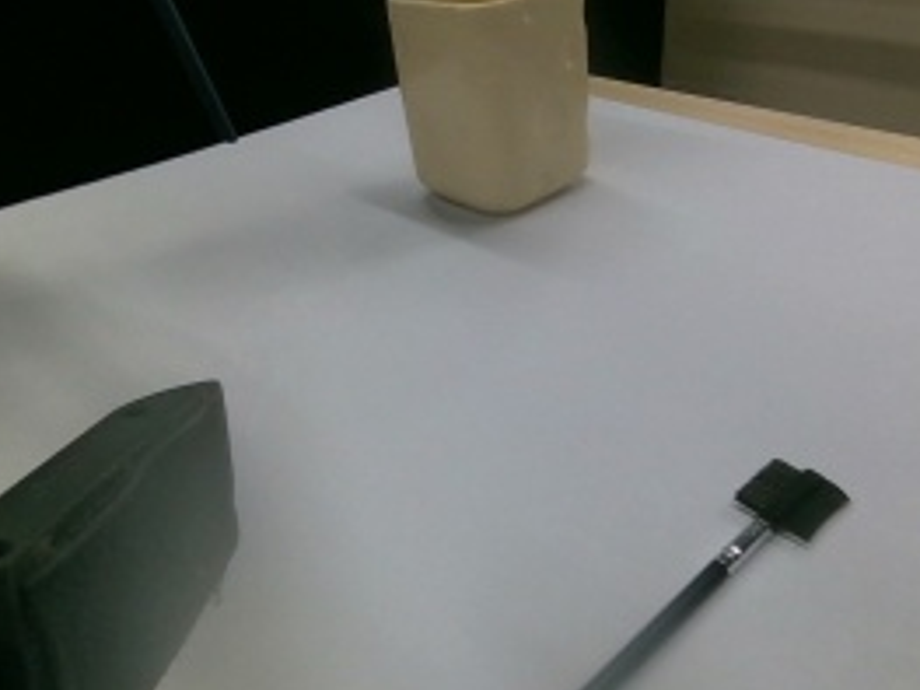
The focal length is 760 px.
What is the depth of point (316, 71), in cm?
92.2
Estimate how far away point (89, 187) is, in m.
0.533
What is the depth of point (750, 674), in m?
0.186
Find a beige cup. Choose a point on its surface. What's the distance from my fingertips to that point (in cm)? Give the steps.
Where the fingertips would meet: pixel (575, 403), depth ≈ 11.2 cm
Beige cup: pixel (484, 26), depth ≈ 35.5 cm
Ahead = object depth - fingertip depth = 35.5 - 11.2 = 24.3 cm
Right of the fingertips ≈ -2.3 cm
Down from the fingertips ≈ -16.2 cm
Straight-line distance = √(ahead² + right² + down²) = √(24.3² + (-2.3)² + (-16.2)²) = 29.3 cm
